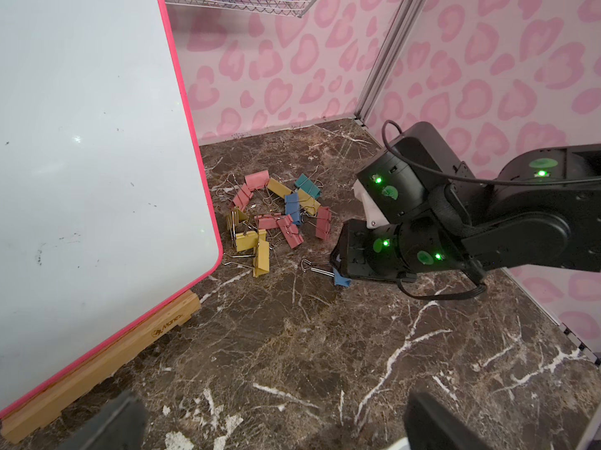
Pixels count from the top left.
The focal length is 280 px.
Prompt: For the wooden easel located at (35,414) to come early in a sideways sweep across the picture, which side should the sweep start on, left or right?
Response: left

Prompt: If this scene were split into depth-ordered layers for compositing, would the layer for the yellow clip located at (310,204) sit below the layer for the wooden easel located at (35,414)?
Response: yes

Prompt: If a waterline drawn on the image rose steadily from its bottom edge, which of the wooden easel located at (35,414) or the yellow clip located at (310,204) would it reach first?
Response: the wooden easel

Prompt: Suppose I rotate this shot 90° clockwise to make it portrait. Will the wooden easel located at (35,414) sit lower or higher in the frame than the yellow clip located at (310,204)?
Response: higher

